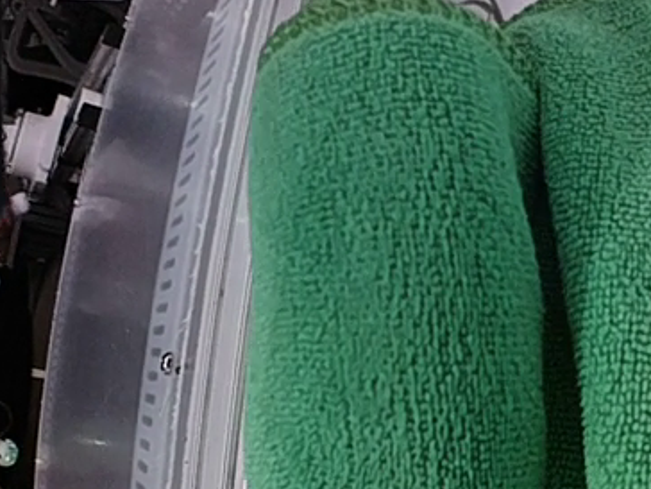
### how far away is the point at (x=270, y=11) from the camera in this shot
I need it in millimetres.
The point at (x=270, y=11) sits about 270 millimetres away.

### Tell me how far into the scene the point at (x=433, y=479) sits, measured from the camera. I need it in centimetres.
Around 6.7 centimetres.

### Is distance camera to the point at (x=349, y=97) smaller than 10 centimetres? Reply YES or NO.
YES

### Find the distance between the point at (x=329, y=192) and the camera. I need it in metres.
0.076 metres.

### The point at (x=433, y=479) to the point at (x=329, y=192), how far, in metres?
Roughly 0.037 metres in a straight line.

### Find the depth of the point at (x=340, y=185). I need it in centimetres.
About 7.6 centimetres.

